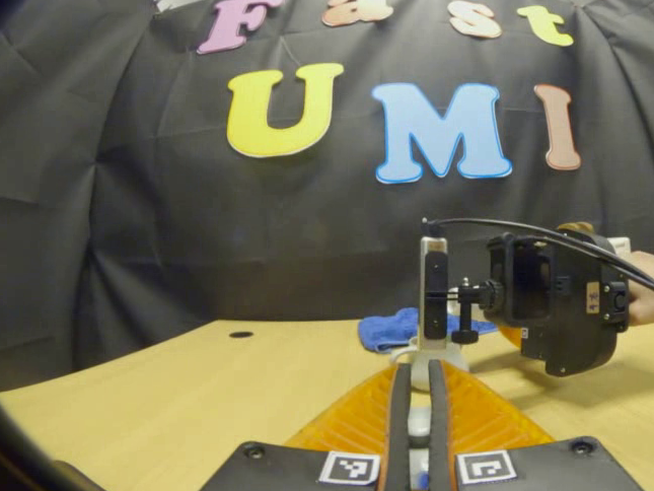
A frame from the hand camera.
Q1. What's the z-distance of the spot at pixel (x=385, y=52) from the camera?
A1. Estimated at 82 cm.

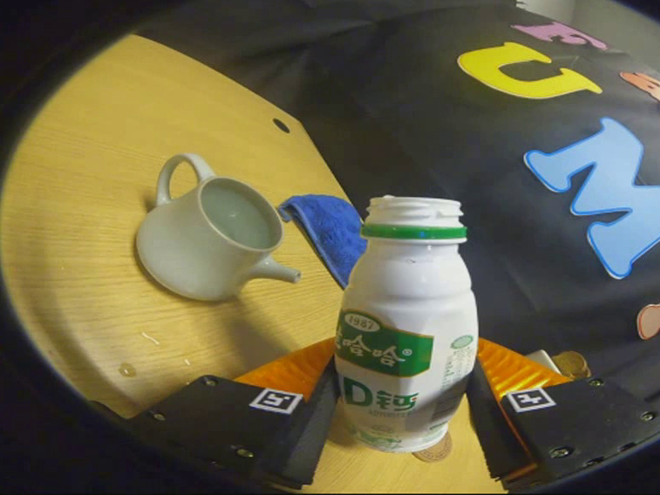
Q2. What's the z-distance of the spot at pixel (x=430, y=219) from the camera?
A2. Estimated at 8 cm.

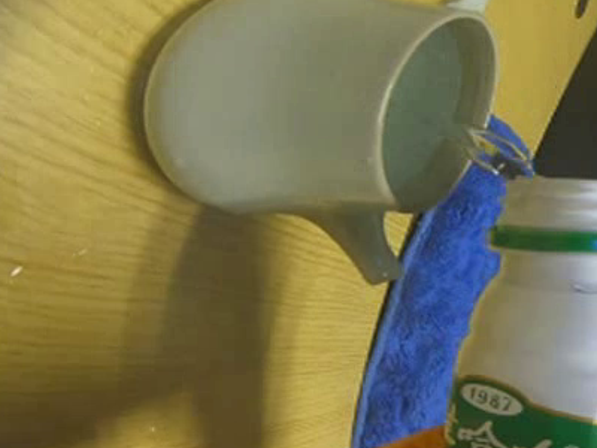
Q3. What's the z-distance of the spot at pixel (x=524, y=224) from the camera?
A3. Estimated at 8 cm.

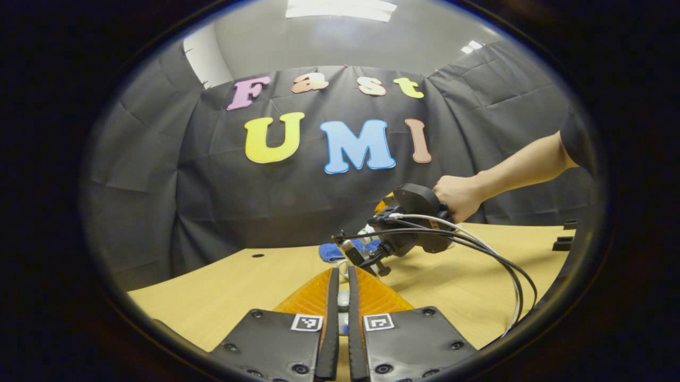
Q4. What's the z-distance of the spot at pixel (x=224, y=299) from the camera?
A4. Estimated at 24 cm.

